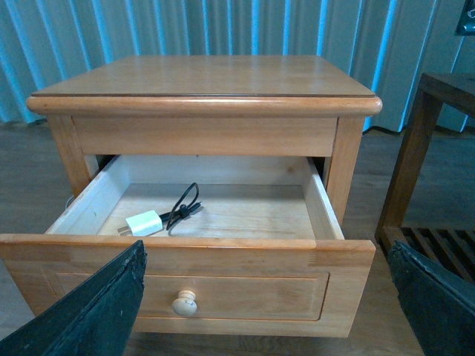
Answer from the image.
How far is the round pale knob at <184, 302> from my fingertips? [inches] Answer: It's 9.0 inches.
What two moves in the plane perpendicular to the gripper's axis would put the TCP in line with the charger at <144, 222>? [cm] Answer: Move 14.9 centimeters left and 20.6 centimeters down.
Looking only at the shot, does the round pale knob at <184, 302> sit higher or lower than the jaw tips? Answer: In the shot, the round pale knob at <184, 302> appears lower than the jaw tips.
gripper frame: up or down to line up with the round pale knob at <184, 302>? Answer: It's down.
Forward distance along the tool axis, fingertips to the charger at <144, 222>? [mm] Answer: I'd say 276 millimeters.
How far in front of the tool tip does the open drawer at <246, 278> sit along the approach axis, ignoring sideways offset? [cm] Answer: Around 13.5 centimeters to go.
